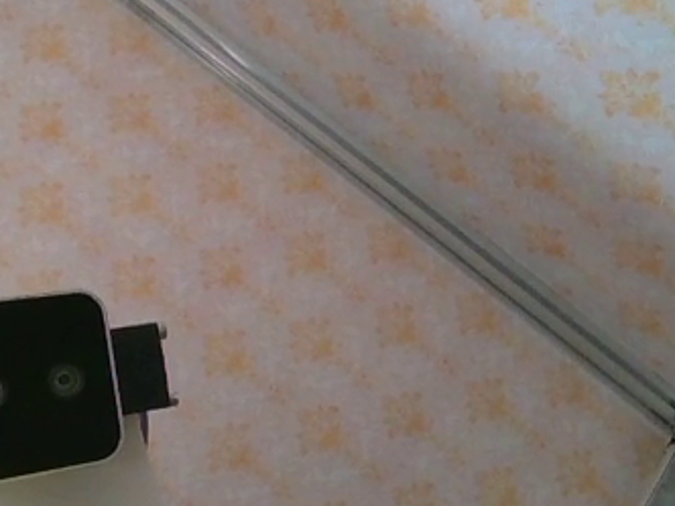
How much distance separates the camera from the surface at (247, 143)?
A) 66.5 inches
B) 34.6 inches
B
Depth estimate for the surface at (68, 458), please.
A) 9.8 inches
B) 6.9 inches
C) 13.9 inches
B
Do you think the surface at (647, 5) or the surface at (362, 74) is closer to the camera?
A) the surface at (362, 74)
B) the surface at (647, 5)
B
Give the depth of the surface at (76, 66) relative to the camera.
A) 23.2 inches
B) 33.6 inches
B
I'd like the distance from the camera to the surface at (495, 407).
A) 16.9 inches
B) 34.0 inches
B
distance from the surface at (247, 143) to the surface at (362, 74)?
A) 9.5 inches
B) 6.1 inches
B
